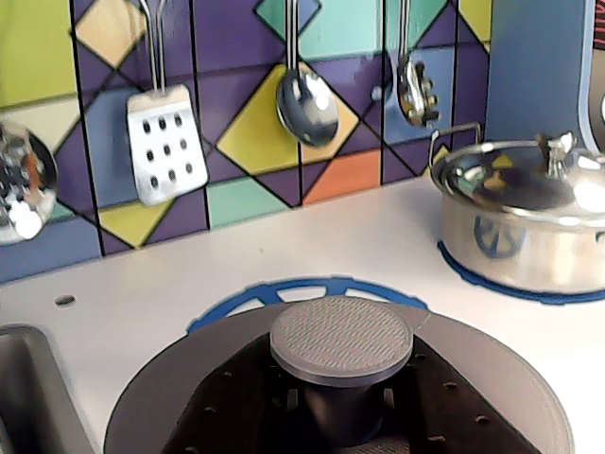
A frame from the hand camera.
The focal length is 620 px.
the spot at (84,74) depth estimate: 25 cm
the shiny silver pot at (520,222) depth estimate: 23 cm
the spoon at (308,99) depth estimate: 28 cm
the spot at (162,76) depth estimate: 27 cm
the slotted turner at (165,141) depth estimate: 27 cm
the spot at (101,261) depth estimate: 28 cm
